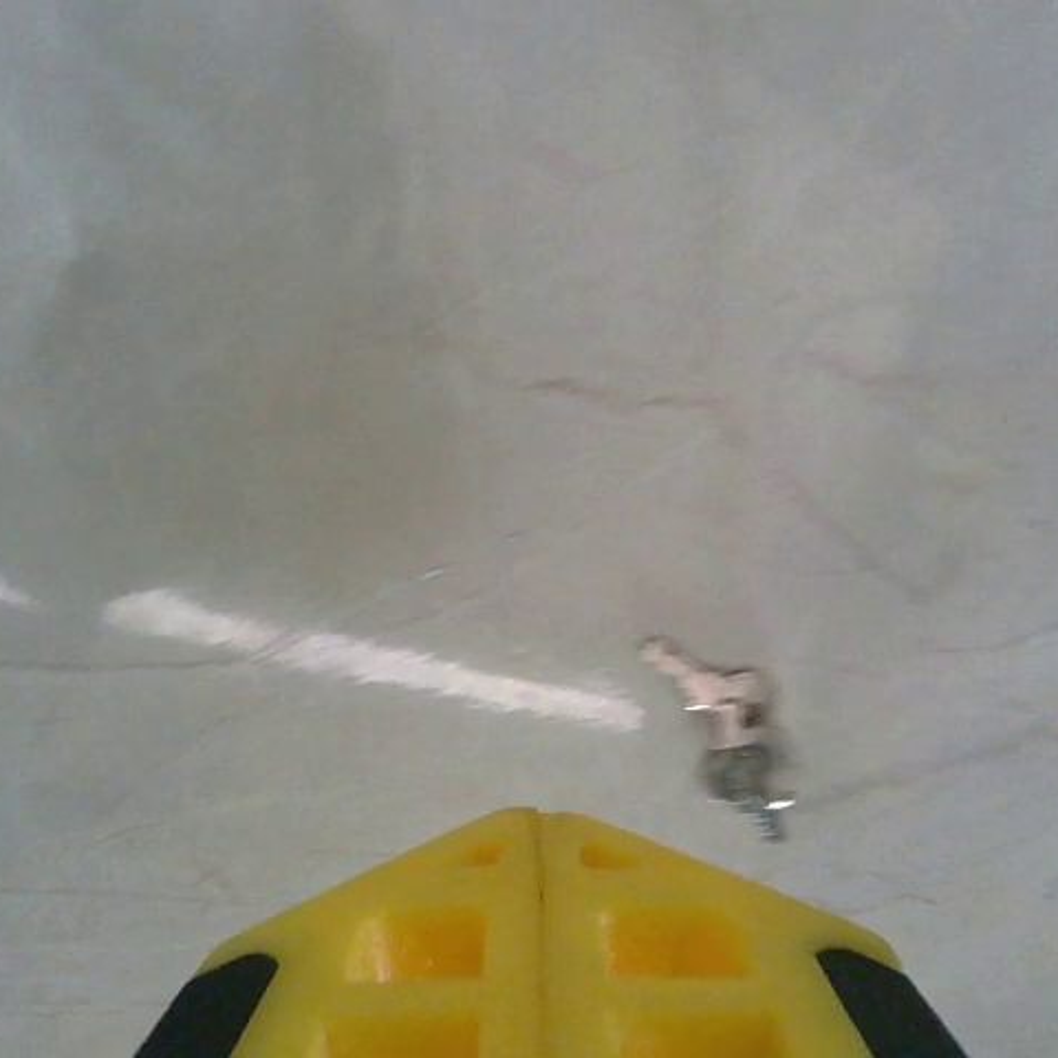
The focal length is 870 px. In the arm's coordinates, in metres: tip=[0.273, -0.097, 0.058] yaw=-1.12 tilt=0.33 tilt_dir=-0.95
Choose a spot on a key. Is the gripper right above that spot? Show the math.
Key: at (732, 728)
Going straight down, the gripper lands at: (450, 665)
Gap right in the image: about 0.049 m
Gap up in the image: about -0.023 m
Image right, in the arm's axes = (cos(yaw), sin(yaw)) = (cos(-1.12), sin(-1.12)) = (0.436, -0.900)
Image up, in the arm's axes = (-sin(yaw), cos(yaw)) = (0.900, 0.436)
Move = gap right * image right + gap up * image up = 0.049 * (0.436, -0.900) + (-0.023) * (0.900, 0.436) = (0.001, -0.054) m
Goal = tip + move = (0.273, -0.097) + (0.001, -0.054) = (0.274, -0.151) m
Distance to move = sqrt(0.001^2 + (-0.054)^2) = 0.054 m
Lined up (within 0.02 m)? 0.054 >= 0.02, so no
